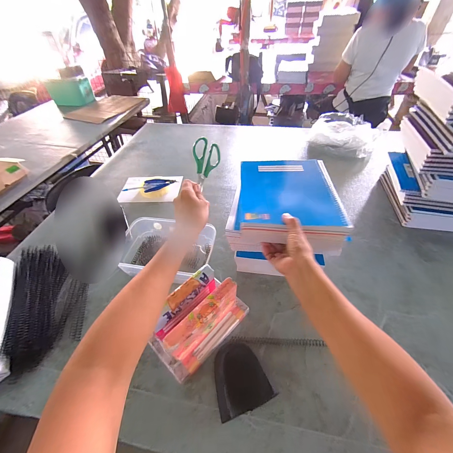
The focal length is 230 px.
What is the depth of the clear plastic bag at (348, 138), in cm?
97.5
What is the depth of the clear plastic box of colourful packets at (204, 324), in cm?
42.3
